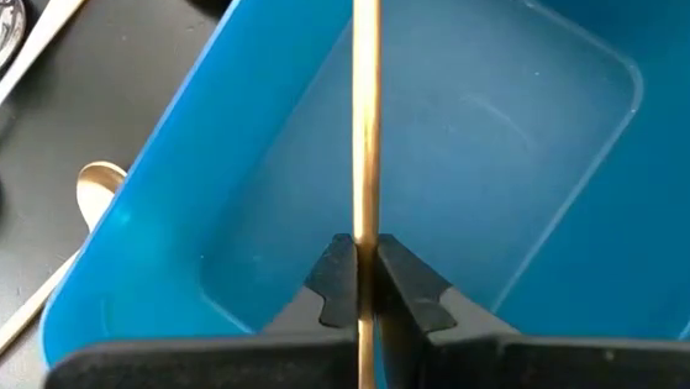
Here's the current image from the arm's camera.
### Checking: how far is pixel column 63, row 78 from my camera right now?
About 6.5 in

### Determine the distance from pixel column 46, row 138 to pixel column 63, row 78.
About 1.1 in

### Give the 3D distance separating pixel column 586, row 287 and pixel column 203, row 264.
About 5.7 in

### Compute the depth of pixel column 312, row 217 in camera coordinates.
About 6.2 in

### How far away does pixel column 586, row 287 sit from the point where this was shot?
About 5.8 in

### Estimate the distance from the camera to pixel column 203, row 264.
About 6.4 in

### How far away from the viewer does pixel column 46, row 138 sit?
About 6.6 in

